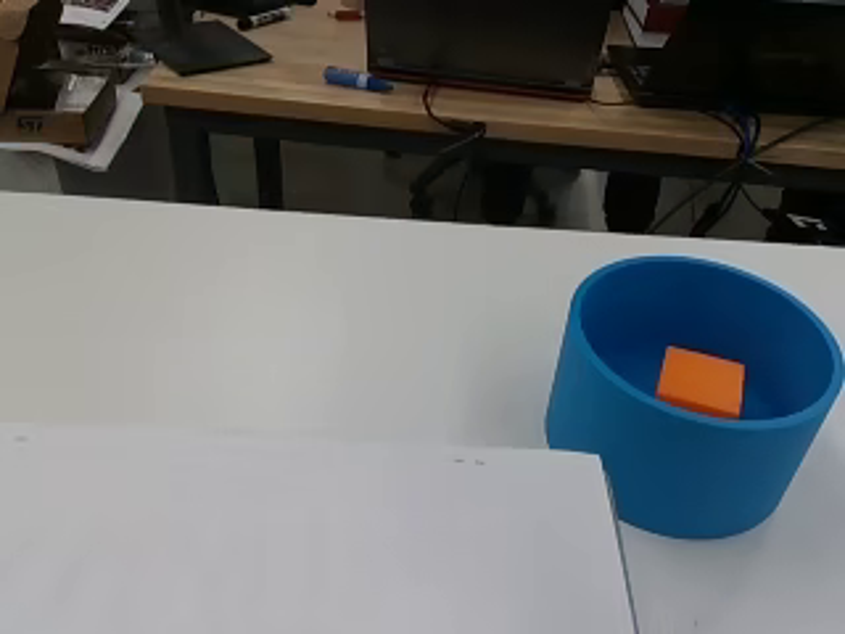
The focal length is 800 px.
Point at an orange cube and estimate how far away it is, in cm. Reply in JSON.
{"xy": [701, 381], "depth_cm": 52.2}
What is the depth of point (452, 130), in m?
1.25
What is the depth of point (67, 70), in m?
1.65
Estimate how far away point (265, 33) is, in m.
1.47
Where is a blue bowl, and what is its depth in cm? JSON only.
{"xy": [661, 463], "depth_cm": 46.5}
